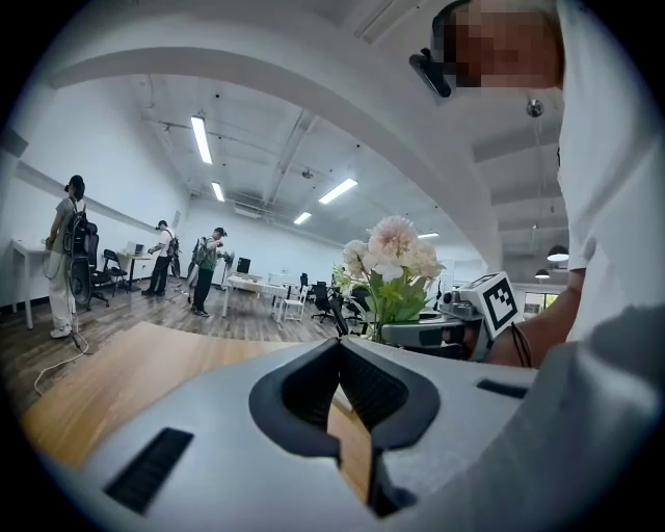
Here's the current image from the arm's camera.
Comparing the surface at <440, 161> and the surface at <283, 231>, the smaller distance from the camera belongs to the surface at <440, 161>.
Along the camera's viewing axis, the surface at <355, 203> is 442 centimeters out.
The depth of the surface at <341, 143> is 237 centimeters.
From the camera's viewpoint, the farther of the surface at <198, 262> and the surface at <255, 229> is the surface at <255, 229>.
From where the picture was taken, the surface at <450, 235> is about 450 centimeters away.
